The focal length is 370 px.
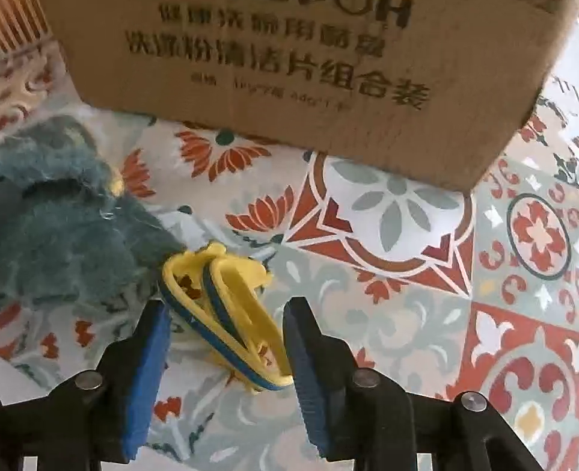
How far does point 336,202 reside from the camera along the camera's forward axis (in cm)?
17.4

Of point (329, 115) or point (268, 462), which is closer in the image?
point (268, 462)

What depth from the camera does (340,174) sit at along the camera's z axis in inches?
7.13

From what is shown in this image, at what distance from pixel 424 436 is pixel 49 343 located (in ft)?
0.478

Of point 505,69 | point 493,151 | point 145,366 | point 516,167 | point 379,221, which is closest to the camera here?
point 145,366

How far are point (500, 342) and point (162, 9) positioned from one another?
20.5cm

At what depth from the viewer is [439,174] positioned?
17.0 cm

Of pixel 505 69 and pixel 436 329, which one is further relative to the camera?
pixel 436 329

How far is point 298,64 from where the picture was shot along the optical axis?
0.136 meters

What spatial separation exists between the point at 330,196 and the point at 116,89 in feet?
0.417

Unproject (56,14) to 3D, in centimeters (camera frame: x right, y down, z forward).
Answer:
(-10.9, -10.8, 12.9)

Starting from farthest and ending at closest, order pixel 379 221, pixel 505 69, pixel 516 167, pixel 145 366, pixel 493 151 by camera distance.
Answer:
pixel 516 167, pixel 379 221, pixel 493 151, pixel 505 69, pixel 145 366

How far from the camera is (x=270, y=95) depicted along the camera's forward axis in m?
0.156

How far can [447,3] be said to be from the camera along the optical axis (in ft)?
0.314

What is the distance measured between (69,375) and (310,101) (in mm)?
155

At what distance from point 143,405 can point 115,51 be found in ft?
0.512

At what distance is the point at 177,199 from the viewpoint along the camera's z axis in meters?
0.169

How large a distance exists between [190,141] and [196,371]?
117mm

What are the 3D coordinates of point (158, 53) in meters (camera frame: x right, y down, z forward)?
(-0.057, -0.082, 0.145)

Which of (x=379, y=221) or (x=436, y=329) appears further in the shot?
(x=379, y=221)

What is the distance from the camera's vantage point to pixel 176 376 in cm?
13.2

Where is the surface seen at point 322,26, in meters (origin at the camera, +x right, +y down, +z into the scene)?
(0.015, -0.074, 0.118)

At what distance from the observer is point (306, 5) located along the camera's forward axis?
11.1 cm
